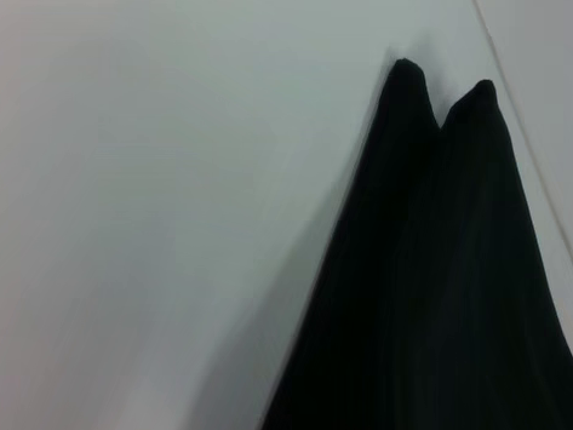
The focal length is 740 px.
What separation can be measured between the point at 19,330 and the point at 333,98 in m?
0.131

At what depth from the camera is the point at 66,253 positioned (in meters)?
0.145

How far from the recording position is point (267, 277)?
200 mm

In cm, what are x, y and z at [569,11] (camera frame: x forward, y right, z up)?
(46.2, 17.2, 12.4)

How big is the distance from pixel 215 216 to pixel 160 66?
0.039 m

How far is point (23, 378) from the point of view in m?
0.136

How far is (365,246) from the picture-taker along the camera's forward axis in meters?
0.243

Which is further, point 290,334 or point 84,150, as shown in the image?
point 290,334

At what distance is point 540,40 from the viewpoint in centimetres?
40.9

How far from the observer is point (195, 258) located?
17.7cm

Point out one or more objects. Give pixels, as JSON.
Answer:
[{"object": "shirt", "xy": [447, 334]}]

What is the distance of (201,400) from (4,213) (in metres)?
0.070

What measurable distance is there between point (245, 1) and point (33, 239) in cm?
9.3

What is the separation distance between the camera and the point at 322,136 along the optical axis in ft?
0.744

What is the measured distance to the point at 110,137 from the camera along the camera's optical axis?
0.156 meters

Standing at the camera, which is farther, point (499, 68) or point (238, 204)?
point (499, 68)

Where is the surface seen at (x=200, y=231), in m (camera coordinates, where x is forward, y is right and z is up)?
(0.179, -0.021, -0.004)
